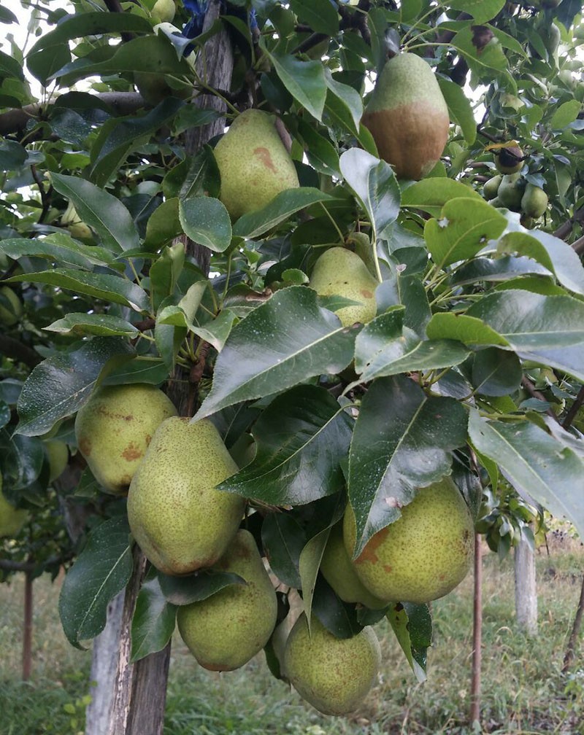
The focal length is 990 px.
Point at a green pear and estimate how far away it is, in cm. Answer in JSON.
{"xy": [184, 497], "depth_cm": 67.7}
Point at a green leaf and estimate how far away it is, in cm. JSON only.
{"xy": [398, 450], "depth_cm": 60.4}
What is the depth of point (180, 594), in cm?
72.4
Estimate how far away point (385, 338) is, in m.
0.595
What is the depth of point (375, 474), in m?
0.593
